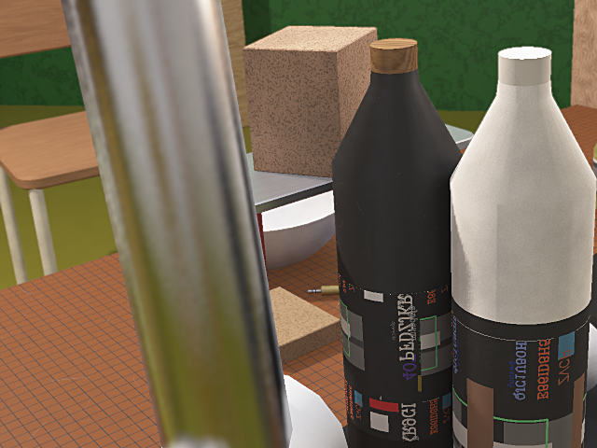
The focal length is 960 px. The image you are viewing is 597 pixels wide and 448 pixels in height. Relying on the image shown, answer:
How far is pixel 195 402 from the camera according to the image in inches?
19.42

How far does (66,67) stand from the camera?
13.593ft

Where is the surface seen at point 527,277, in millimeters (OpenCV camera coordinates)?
(136, 32, 571)

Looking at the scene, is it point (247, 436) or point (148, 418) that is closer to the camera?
point (247, 436)

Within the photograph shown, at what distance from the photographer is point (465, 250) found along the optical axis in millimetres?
588

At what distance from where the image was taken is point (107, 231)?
2841mm

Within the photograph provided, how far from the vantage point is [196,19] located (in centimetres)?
43.7

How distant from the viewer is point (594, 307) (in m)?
0.916

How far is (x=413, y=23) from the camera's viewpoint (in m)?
3.640

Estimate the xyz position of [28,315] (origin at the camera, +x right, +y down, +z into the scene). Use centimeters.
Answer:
(-27.7, 9.4, 98.5)

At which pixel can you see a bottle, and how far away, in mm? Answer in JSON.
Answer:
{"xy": [521, 269], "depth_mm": 569}

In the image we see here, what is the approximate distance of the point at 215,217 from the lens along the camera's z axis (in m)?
0.464

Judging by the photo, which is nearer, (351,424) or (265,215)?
(351,424)

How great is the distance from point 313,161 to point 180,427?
25.0 cm

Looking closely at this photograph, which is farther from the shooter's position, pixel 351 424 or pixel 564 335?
pixel 351 424

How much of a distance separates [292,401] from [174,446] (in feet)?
0.261

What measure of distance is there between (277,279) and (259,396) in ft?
1.704

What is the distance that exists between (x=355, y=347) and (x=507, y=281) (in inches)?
5.32
